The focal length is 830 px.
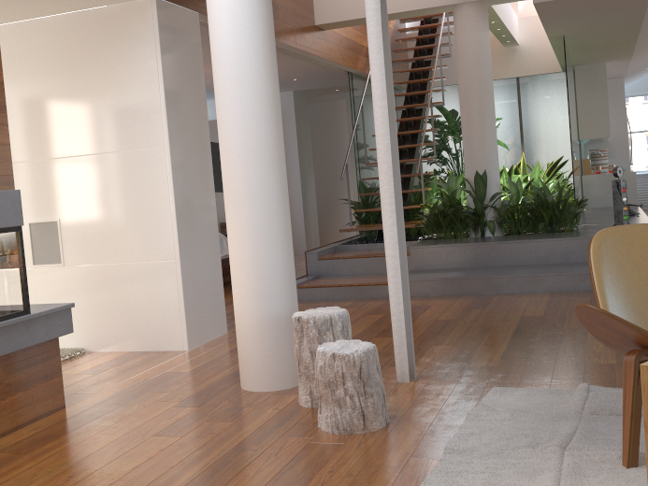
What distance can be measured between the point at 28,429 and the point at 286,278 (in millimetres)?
1395

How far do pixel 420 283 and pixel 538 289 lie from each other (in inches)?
37.0

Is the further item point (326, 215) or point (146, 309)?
point (326, 215)

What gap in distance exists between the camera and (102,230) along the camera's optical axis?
18.0ft

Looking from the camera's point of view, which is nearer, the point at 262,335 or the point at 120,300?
the point at 262,335

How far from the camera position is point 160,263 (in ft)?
17.6

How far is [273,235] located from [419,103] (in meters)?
6.43

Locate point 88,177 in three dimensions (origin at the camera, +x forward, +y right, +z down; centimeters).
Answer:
(549, -157, -44)

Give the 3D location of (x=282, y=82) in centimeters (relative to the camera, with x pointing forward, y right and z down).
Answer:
(1073, -54, -209)

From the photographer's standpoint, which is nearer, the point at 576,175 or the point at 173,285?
the point at 173,285

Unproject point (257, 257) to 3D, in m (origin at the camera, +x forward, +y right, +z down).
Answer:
(4.08, -0.33, 0.07)

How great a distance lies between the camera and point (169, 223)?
17.5 ft

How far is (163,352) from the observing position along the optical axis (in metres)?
5.37

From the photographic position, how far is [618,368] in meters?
4.03

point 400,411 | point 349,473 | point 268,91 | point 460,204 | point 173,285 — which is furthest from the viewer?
point 460,204

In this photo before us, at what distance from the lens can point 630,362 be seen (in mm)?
2783

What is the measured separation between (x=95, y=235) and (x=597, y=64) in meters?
7.78

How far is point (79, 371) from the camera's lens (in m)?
4.99

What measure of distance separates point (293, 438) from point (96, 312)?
8.71ft

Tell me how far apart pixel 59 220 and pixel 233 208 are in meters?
2.00

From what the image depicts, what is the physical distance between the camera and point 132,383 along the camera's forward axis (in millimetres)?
4550

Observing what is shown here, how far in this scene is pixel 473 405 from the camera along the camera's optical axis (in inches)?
142

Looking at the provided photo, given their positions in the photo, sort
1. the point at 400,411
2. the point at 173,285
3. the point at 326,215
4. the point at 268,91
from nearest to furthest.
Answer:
the point at 400,411 → the point at 268,91 → the point at 173,285 → the point at 326,215
